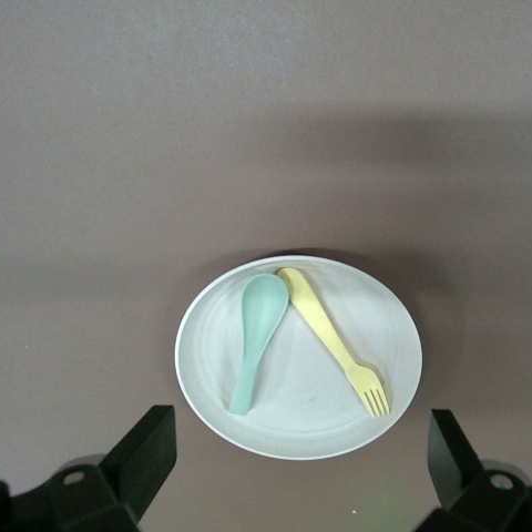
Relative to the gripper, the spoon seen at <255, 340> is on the left.
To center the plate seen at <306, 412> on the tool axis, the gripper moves 12 millimeters left and 89 millimeters down.
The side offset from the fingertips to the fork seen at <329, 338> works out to 9 millimeters right.
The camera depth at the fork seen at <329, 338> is 355 millimeters.
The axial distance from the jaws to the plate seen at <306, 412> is 224 millimeters.
